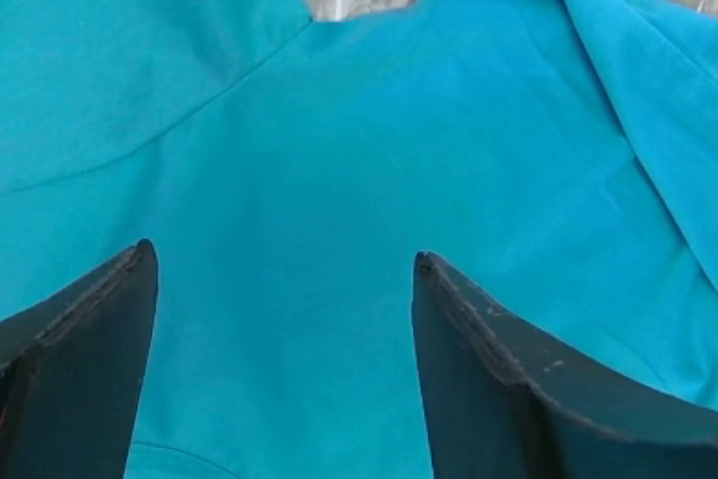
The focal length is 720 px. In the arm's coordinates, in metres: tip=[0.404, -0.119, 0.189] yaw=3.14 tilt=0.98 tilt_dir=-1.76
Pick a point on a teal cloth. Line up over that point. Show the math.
Teal cloth: pixel (638, 167)
Where the gripper would land: (193, 246)
Gap right in the image ≈ 0.229 m
Gap up in the image ≈ 0.042 m
Image right, in the arm's axes = (cos(yaw), sin(yaw)) = (cos(3.14), sin(3.14)) = (-1.000, 0.002)
Image up, in the arm's axes = (-sin(yaw), cos(yaw)) = (-0.002, -1.000)
Move = gap right · image right + gap up · image up = 0.229 · (-1.000, 0.002) + 0.042 · (-0.002, -1.000) = (-0.229, -0.042) m
New position = tip + move = (0.404, -0.119) + (-0.229, -0.042) = (0.175, -0.161) m
Length of the move = √((-0.229)² + (-0.042)²) = 0.233 m
Already lined up (within 0.02 m)? 0.233 ≥ 0.02, so no
